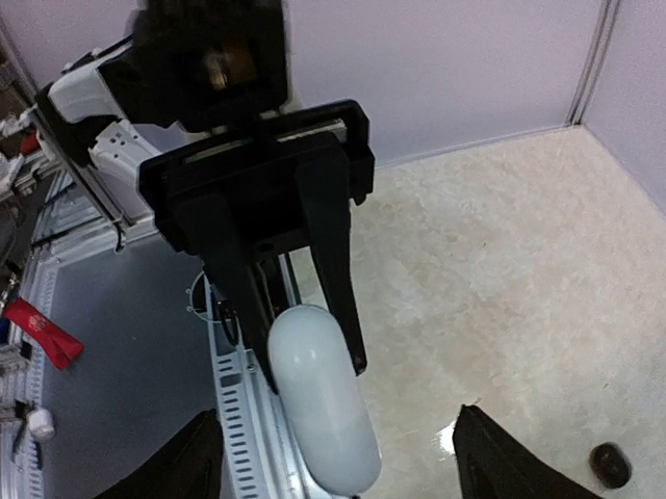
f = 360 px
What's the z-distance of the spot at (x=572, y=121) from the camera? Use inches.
27.1
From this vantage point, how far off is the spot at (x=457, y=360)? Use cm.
40.8
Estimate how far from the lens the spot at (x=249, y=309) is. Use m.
0.118
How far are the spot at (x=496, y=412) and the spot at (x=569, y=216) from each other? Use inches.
14.1
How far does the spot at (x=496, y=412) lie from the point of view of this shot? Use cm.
36.2
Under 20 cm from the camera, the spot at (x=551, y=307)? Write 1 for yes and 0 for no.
0
